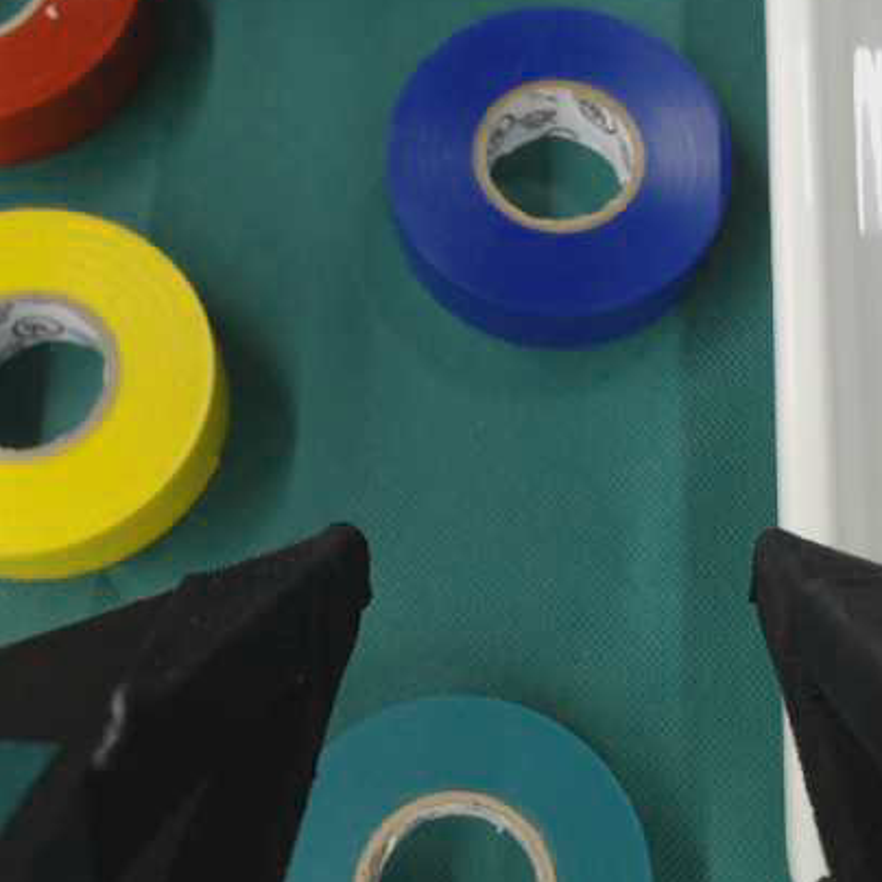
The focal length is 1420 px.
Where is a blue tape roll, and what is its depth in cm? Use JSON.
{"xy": [531, 284], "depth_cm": 29.6}
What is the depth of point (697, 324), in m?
0.32
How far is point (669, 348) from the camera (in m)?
0.31
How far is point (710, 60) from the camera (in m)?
0.34
